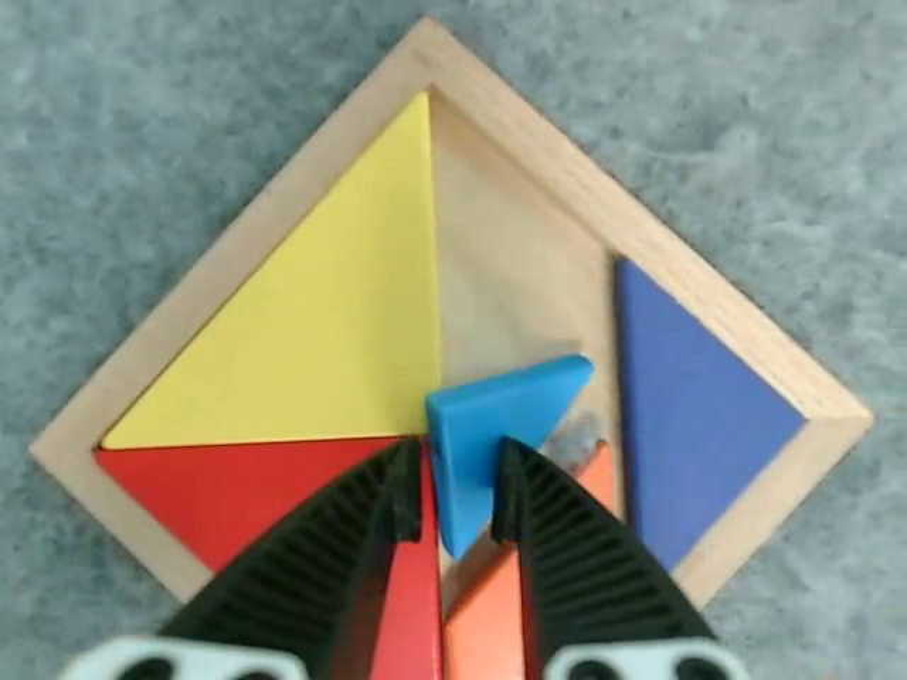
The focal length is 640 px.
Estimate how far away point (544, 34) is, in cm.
13.8
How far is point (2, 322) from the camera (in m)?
0.139
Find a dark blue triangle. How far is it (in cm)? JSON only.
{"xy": [688, 411], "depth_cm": 12.7}
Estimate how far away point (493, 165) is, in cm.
13.4
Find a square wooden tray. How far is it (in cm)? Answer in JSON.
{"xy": [517, 271], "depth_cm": 13.4}
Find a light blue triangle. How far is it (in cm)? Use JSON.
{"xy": [496, 411], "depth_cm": 12.1}
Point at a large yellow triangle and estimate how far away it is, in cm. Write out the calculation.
Pixel: (313, 342)
Endpoints: (259, 267), (424, 418)
Apparent span = sqrt((424 - 259)**2 + (418 - 267)**2) = 224 px
Real span ~ 4.5 cm
Depth = focal length * real span / apparent span = 640 * 4.5 / 224 = 12.9 cm
